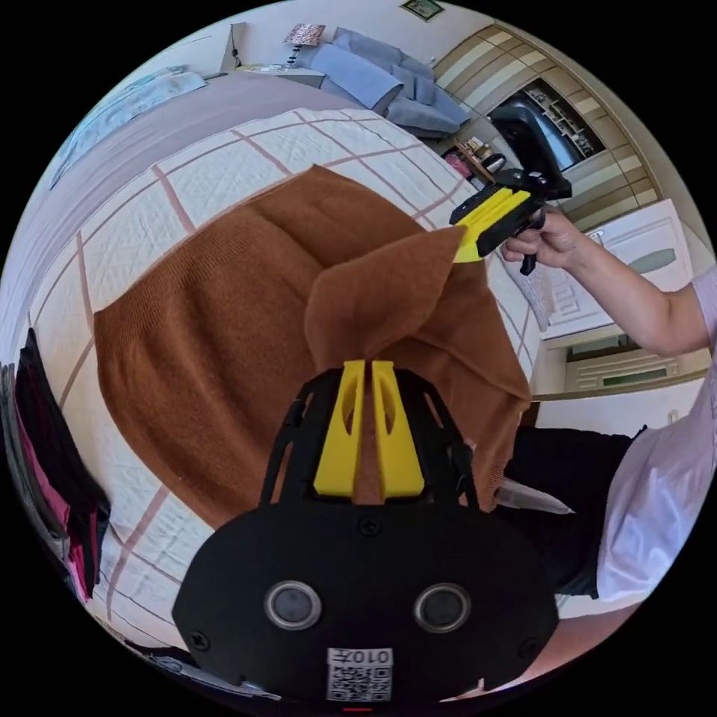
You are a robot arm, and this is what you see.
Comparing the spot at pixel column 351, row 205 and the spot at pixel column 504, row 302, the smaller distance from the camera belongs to the spot at pixel column 351, row 205.
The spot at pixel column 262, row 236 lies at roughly 21.1 centimetres from the camera.
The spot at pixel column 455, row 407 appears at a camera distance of 30.5 centimetres.
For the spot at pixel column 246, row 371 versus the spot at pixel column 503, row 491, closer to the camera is the spot at pixel column 246, row 371.
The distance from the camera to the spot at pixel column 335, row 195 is 27.9 centimetres.
